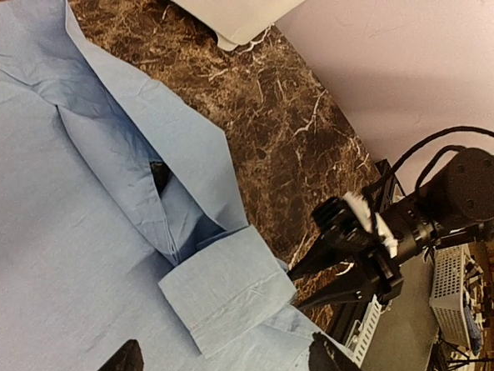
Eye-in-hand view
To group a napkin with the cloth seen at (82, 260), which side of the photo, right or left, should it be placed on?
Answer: left
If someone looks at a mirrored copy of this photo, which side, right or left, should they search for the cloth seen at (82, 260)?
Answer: right
